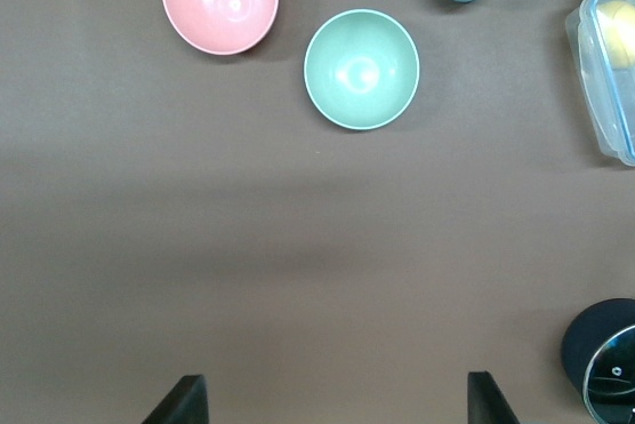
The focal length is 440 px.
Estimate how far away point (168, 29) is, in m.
0.564
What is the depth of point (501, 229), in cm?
61.1
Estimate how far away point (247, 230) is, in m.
0.620
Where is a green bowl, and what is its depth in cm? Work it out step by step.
Pixel: (361, 58)
Opposite edges: (361, 9), (361, 129)
Size in pixels = 129 − 9 = 120 px
True size ≈ 14.1 cm
Distance = focal length × true size ÷ size in pixels = 440 × 14.1 ÷ 120 = 51.7 cm
